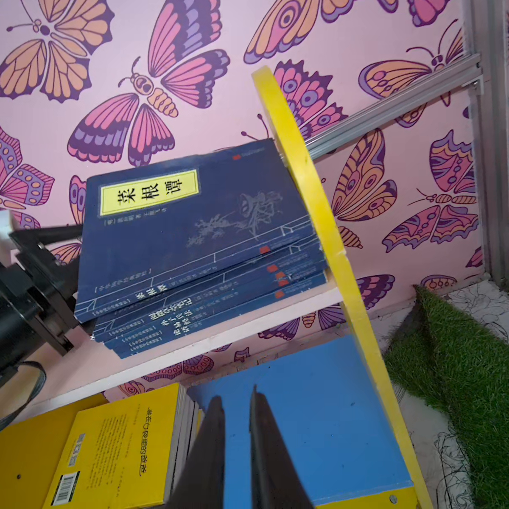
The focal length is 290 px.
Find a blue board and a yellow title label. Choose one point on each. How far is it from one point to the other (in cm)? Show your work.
Blue board: pixel (314, 384), depth ≈ 44.2 cm
Yellow title label: pixel (125, 197), depth ≈ 24.4 cm
Gap in the image plane ≈ 32.0 cm
Depth gap = 44.2 - 24.4 = 19.8 cm
Straight-line distance = √(gap in the image plane² + depth gap²) = √(32.0² + 19.8²) = 37.6 cm
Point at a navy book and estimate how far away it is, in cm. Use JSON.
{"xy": [179, 218], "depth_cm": 21.8}
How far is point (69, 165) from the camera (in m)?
0.56
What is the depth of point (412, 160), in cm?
52.3
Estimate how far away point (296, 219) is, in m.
0.19
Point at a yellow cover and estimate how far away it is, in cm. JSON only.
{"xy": [113, 471], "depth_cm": 40.5}
